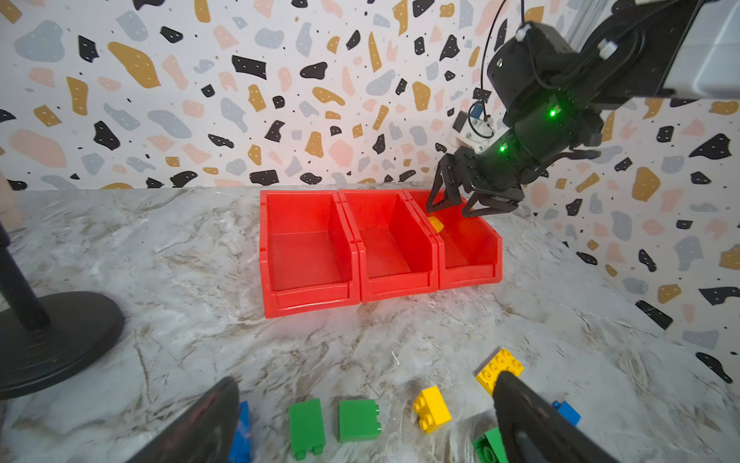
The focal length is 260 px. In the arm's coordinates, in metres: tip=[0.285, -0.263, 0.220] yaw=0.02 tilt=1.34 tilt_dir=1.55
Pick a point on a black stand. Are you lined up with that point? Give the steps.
Black stand: pixel (75, 338)
Going straight down, the gripper lands: below the picture
Error right in the picture ≈ -0.257 m
Error up in the picture ≈ 0.106 m
Picture right, in the arm's axes = (cos(yaw), sin(yaw)) = (cos(0.02), sin(0.02)) = (1.000, 0.020)
Picture up, in the arm's axes = (-sin(yaw), cos(yaw)) = (-0.020, 1.000)
Move = error right × picture right + error up × picture up = -0.257 × (1.000, 0.020) + 0.106 × (-0.020, 1.000) = (-0.259, 0.101) m
Goal = tip + move = (0.285, -0.263) + (-0.259, 0.101) = (0.026, -0.162) m
Length of the move = √((-0.259)² + 0.101²) = 0.278 m
Lined up (within 0.02 m)? 0.278 ≥ 0.02, so no
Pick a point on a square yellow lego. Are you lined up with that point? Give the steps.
Square yellow lego: pixel (505, 362)
Going straight down, the gripper lands: below the picture
Error right in the picture ≈ 0.227 m
Error up in the picture ≈ 0.127 m
Picture right, in the arm's axes = (cos(yaw), sin(yaw)) = (cos(0.02), sin(0.02)) = (1.000, 0.020)
Picture up, in the arm's axes = (-sin(yaw), cos(yaw)) = (-0.020, 1.000)
Move = error right × picture right + error up × picture up = 0.227 × (1.000, 0.020) + 0.127 × (-0.020, 1.000) = (0.224, 0.132) m
Goal = tip + move = (0.285, -0.263) + (0.224, 0.132) = (0.509, -0.131) m
Length of the move = √(0.224² + 0.132²) = 0.260 m
Lined up (within 0.02 m)? 0.260 ≥ 0.02, so no
